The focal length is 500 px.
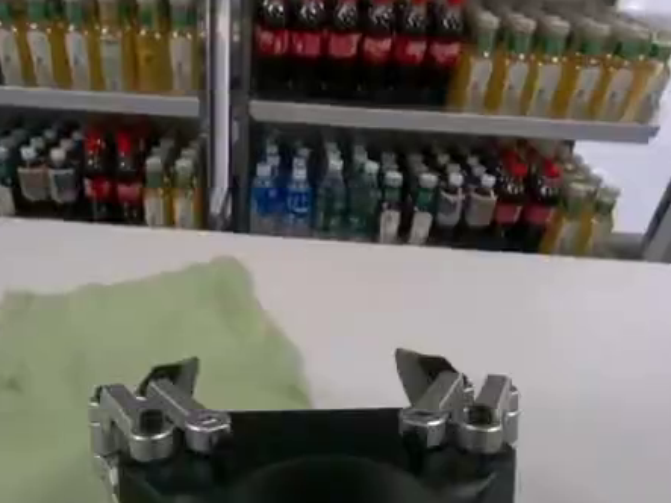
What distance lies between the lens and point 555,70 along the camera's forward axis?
110.2 centimetres

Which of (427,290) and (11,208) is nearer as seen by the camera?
(427,290)

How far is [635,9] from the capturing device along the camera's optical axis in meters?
1.430

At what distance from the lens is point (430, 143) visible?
4.567ft

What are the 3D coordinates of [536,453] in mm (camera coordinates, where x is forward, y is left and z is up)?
(268, -104, -105)

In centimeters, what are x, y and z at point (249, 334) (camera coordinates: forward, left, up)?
(31.9, 5.6, -5.3)

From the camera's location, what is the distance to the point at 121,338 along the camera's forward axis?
0.300 meters

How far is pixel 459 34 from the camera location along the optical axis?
42.26 inches

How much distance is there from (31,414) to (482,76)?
1073 mm

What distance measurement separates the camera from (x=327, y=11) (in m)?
1.040

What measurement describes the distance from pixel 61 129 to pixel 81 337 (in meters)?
1.142

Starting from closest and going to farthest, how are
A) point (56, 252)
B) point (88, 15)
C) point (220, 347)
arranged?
1. point (220, 347)
2. point (56, 252)
3. point (88, 15)

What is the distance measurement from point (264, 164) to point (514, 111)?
56.7cm

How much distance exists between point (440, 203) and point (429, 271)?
0.818m

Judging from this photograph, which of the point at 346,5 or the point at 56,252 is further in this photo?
the point at 346,5

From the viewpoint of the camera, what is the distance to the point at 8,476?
0.212 m

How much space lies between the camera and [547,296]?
0.404m

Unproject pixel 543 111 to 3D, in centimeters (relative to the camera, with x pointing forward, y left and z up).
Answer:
(115.0, -45.1, 30.6)

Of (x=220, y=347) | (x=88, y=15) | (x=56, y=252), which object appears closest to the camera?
(x=220, y=347)

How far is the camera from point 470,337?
1.140 feet

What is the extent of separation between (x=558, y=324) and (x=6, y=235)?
430mm

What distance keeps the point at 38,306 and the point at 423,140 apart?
1.206 meters
